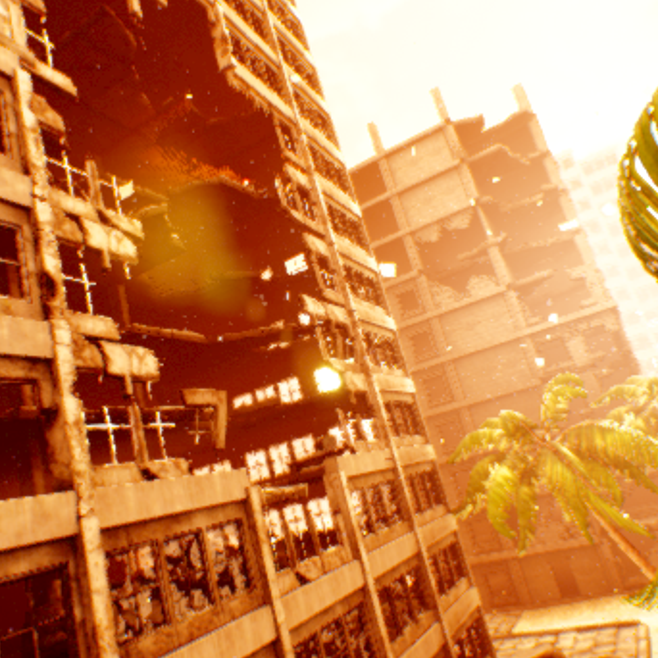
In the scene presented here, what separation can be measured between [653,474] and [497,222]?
19.5 metres

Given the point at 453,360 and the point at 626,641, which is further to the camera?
the point at 453,360

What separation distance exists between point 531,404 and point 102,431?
27751 mm

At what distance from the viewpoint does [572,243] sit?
45.2 metres

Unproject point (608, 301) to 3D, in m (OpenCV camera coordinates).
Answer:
(16.14, -1.67, 37.65)

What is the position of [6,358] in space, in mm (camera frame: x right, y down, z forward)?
(-5342, 484, 9715)

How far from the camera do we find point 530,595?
124 feet

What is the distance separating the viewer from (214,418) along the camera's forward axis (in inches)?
714

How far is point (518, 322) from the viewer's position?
130ft

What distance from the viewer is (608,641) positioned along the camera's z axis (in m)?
26.5

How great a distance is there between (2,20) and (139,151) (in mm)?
13525

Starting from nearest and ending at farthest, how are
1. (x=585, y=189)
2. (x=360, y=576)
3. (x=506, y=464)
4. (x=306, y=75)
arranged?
(x=360, y=576), (x=506, y=464), (x=306, y=75), (x=585, y=189)

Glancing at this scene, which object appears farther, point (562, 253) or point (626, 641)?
point (562, 253)

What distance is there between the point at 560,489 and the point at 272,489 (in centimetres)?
1130

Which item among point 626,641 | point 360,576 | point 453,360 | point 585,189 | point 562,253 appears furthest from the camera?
point 585,189

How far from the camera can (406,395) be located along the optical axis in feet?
90.9

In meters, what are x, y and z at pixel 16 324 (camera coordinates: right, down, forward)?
(-5.30, -0.09, 9.95)

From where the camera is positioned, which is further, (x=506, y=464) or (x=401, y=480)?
(x=506, y=464)

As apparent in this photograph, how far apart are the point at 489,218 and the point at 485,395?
13.4m

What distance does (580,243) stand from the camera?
43.5m

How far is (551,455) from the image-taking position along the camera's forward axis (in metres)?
22.6

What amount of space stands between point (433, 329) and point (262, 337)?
20.2 m

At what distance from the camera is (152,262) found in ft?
74.4
